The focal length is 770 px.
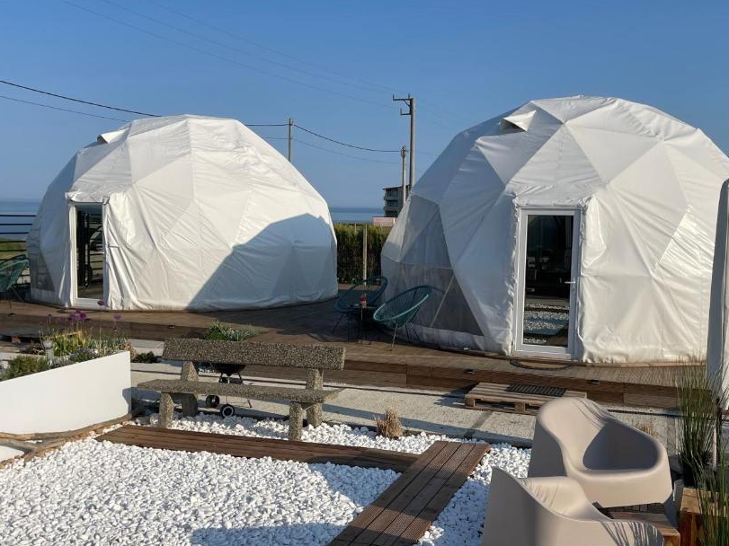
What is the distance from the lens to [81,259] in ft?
55.9

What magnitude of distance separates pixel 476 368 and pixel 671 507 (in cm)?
470

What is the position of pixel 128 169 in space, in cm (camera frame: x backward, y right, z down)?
(-1421, -429, -188)

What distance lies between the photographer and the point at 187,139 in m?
15.1

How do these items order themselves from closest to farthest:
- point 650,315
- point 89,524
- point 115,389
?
point 89,524
point 115,389
point 650,315

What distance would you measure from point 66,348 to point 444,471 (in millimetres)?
4321

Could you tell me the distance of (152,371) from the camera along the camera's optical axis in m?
9.68

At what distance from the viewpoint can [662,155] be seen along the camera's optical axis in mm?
10157

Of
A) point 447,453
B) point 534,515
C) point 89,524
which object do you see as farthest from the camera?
point 447,453

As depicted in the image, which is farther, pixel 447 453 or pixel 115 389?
pixel 115 389

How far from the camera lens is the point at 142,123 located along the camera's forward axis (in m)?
15.8

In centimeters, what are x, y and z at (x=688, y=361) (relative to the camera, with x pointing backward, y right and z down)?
(-957, 412, 112)

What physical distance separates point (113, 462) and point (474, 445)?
9.51ft

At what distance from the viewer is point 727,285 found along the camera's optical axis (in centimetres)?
537

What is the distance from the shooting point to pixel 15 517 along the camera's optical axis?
492 centimetres

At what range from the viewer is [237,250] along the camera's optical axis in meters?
14.3

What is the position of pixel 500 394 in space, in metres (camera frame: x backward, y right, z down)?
(-8.07, 1.44, 1.29)

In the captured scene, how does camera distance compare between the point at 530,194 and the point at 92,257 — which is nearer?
the point at 530,194

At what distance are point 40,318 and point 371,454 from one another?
8.57 meters

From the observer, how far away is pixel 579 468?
473 cm

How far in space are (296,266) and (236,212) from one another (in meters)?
1.63

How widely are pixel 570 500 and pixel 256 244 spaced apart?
36.5 feet
